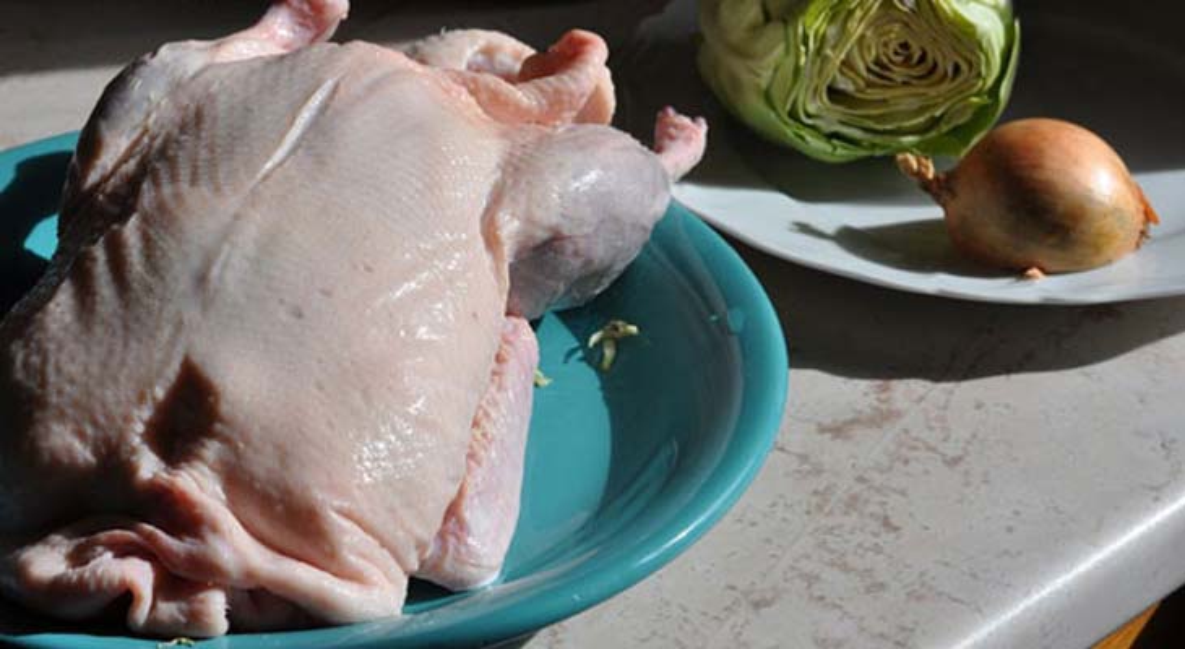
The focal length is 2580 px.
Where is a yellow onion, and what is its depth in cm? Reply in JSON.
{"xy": [1038, 200], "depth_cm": 89.9}
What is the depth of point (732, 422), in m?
0.784
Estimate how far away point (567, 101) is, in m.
0.841
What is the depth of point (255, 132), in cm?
76.4
